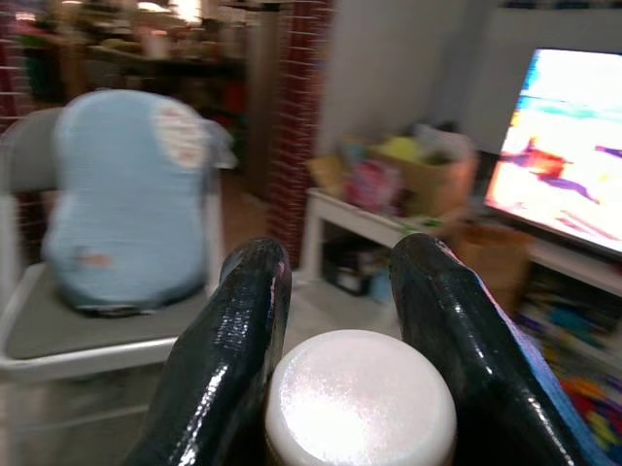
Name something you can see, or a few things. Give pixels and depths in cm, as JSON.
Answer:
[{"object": "round white lid", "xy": [360, 404], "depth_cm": 6.0}]

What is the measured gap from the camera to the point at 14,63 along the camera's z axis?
83.9cm

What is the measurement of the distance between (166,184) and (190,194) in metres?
0.052

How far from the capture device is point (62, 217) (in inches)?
30.53

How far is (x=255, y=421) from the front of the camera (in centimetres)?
5.9

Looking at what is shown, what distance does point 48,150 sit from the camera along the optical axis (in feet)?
2.723

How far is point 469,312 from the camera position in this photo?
2.55 inches

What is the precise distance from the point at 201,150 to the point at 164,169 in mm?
92

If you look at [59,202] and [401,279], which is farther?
[59,202]

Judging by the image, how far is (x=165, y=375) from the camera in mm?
58

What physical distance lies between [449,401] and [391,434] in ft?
0.038

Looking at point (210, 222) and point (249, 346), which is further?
point (210, 222)

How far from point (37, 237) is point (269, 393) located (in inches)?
42.17

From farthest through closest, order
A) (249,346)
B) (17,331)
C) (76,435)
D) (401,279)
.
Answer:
(76,435)
(17,331)
(401,279)
(249,346)

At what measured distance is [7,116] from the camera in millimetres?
861

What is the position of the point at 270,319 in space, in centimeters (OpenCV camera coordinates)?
(-0.7, 1.5, 6.7)

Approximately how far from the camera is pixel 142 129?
0.838 m

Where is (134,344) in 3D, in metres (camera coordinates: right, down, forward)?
(-0.319, 0.207, 0.711)
